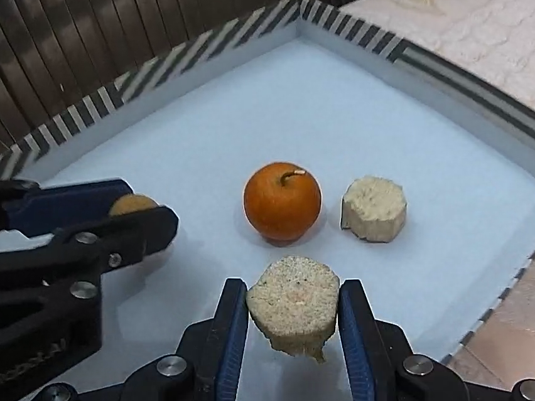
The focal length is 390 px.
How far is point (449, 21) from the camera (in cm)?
28.7
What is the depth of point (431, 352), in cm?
13.0
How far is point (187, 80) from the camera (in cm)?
24.4
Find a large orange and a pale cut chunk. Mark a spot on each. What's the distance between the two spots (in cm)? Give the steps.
Large orange: at (281, 194), depth ≈ 15.0 cm
Pale cut chunk: at (294, 299), depth ≈ 11.4 cm
Gap in the image plane ≈ 3.2 cm
Depth gap = 15.0 - 11.4 = 3.6 cm
Total distance = sqrt(gap in the image plane^2 + depth gap^2) = sqrt(3.2^2 + 3.6^2) = 4.8 cm
